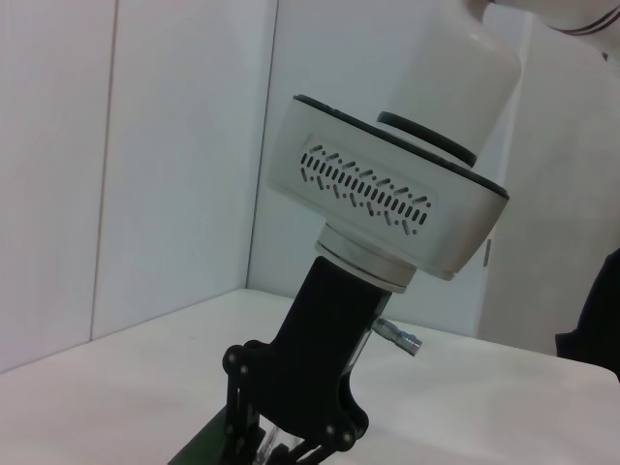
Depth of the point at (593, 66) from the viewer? I'd estimate 1707 millimeters.
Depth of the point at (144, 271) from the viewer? I'd estimate 772 millimeters.
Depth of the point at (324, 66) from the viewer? I'd estimate 990 millimeters.
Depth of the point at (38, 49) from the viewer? I'd estimate 557 millimeters.
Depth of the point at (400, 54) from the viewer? I'd estimate 946 millimeters.
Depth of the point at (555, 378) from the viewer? I'd estimate 787 millimeters.
